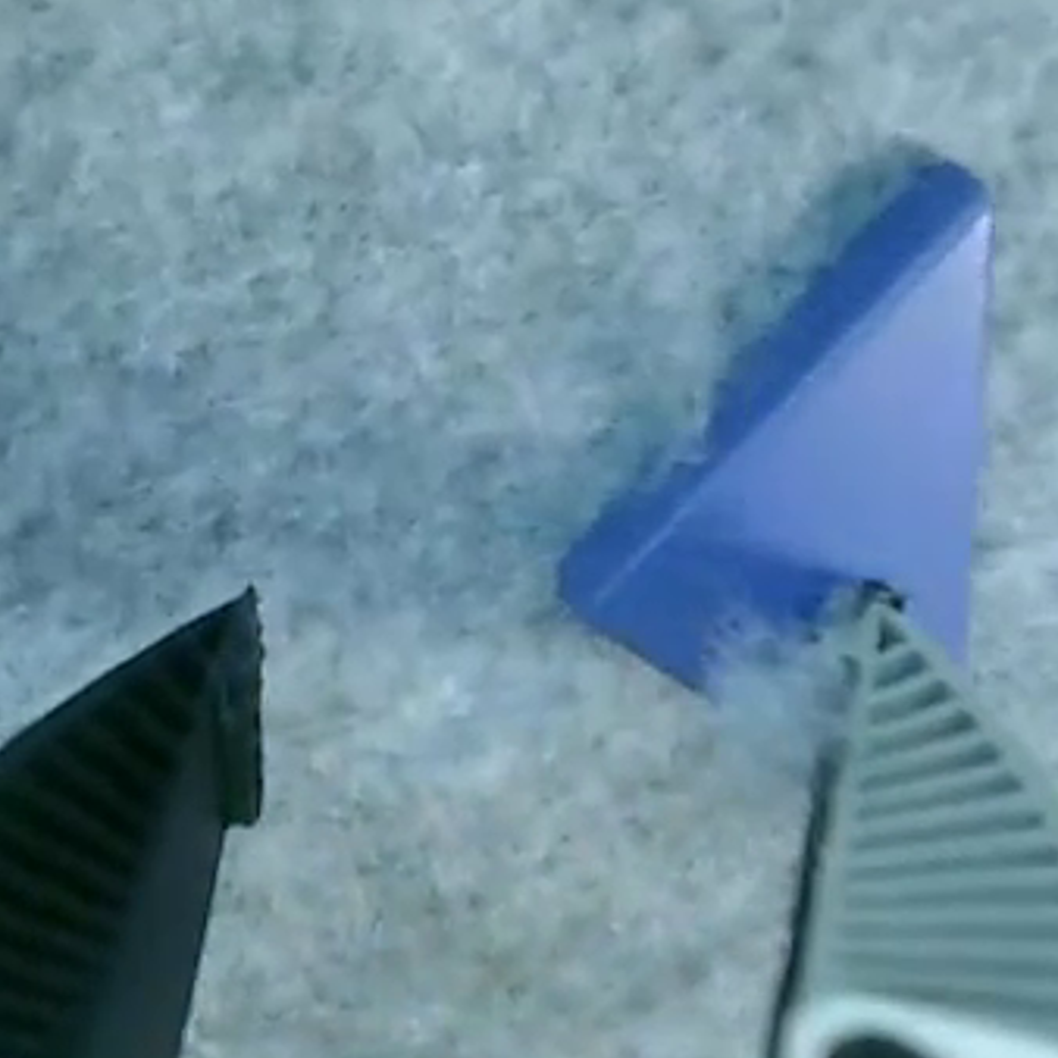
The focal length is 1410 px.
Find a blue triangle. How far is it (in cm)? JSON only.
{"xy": [831, 446], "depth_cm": 11.6}
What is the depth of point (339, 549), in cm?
12.5
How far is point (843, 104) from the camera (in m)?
0.107
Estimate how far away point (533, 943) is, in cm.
14.5
